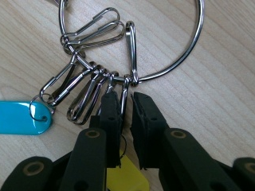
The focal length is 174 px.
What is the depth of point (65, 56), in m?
0.11
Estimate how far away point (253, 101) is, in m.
0.11
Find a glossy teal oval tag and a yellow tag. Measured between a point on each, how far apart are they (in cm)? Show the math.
Glossy teal oval tag: pixel (15, 117), depth ≈ 10.7 cm
Yellow tag: pixel (126, 177), depth ≈ 11.0 cm
Offset across the image ≈ 7.9 cm
Depth offset = 11.0 − 10.7 = 0.3 cm
Straight-line distance = √(offset across the image² + depth offset²) = √(7.9² + 0.3²) = 7.9 cm
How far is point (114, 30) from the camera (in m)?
0.11
